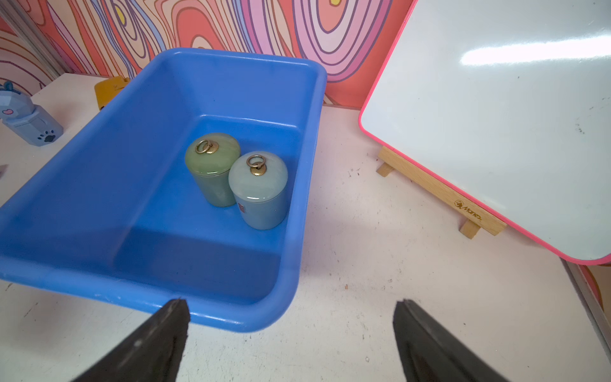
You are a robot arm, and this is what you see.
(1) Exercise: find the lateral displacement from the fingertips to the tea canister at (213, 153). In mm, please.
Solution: Approximately 119 millimetres left.
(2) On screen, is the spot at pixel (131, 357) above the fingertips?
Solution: No.
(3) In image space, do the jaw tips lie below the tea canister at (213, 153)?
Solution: Yes.
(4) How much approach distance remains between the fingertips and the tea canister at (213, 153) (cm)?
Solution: Approx. 22.8 centimetres.
